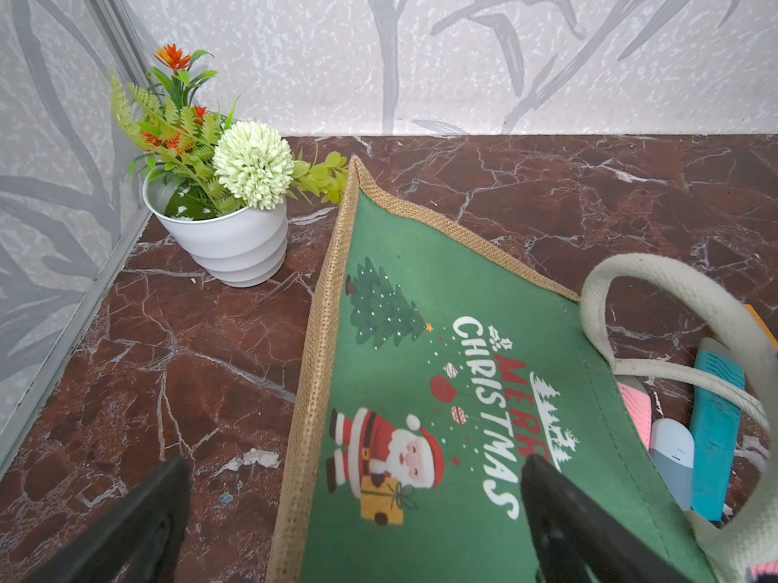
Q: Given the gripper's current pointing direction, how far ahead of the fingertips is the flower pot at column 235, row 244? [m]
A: 0.228 m
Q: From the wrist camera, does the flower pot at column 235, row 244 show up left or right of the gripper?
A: left
